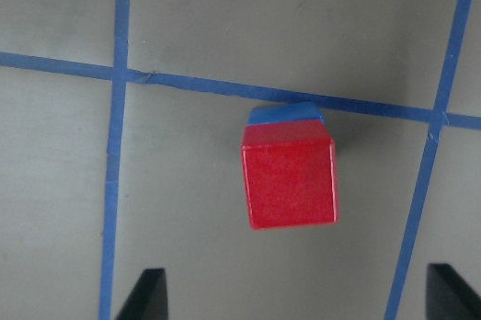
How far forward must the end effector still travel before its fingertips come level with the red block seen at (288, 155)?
68 millimetres

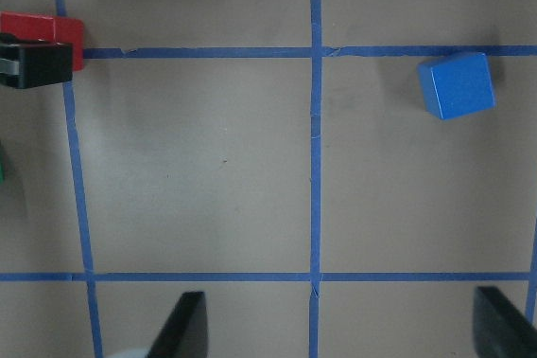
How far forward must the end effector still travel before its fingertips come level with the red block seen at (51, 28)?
229 millimetres

